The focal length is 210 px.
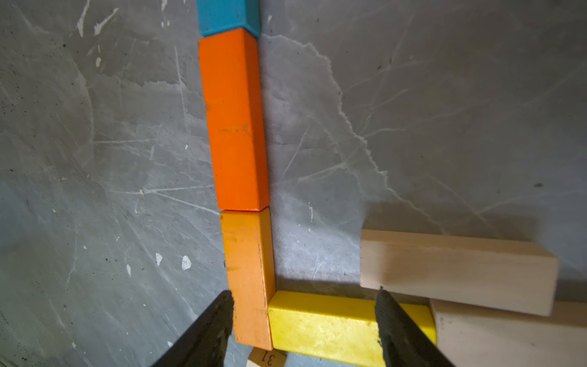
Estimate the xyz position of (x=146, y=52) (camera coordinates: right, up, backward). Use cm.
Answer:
(-10.7, 8.6, -14.4)

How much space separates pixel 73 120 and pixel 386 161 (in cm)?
25.4

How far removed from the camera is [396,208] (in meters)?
0.110

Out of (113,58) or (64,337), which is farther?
(64,337)

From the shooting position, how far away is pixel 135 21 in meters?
0.142

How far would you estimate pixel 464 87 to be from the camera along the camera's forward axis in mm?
93

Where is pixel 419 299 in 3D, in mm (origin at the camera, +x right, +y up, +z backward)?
(65, -58, -112)

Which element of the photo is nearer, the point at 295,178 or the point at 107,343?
the point at 295,178

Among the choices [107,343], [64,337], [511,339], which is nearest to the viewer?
[511,339]

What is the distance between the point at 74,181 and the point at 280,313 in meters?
0.223

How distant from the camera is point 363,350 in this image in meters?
0.114

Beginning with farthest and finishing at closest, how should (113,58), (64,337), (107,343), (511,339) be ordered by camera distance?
(64,337) > (107,343) > (113,58) > (511,339)

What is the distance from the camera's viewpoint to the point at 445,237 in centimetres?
10.3

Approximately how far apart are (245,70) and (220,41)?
0.065 ft

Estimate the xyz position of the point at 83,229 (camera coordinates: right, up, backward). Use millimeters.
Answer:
(-211, -40, -201)

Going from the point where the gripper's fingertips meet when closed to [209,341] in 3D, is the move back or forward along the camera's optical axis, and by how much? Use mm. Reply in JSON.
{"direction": "back", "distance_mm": 21}

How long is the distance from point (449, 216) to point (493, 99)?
0.172 feet

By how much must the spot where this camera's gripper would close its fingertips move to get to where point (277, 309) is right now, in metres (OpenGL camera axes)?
(-0.014, -0.020, -0.031)

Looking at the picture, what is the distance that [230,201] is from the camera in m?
0.124

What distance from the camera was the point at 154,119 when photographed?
15.1 cm

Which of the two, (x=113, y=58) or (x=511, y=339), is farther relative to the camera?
(x=113, y=58)

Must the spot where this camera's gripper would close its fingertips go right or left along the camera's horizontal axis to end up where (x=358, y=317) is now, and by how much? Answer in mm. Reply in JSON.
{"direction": "right", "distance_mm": 31}

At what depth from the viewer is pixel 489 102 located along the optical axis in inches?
3.59

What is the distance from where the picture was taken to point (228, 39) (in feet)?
0.351

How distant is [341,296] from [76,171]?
0.819 feet

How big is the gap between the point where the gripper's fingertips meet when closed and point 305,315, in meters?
0.032

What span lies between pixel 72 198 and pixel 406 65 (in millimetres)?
294
